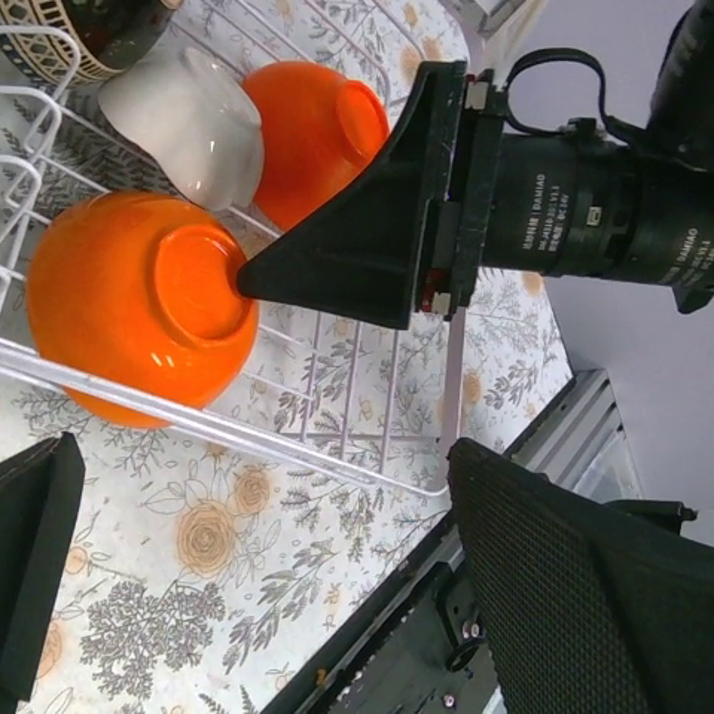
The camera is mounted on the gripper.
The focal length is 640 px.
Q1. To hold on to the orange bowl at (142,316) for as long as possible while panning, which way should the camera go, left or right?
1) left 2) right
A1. 1) left

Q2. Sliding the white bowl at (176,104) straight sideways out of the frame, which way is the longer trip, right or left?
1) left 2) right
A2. 2) right

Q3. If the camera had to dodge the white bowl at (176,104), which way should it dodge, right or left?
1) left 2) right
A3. 2) right

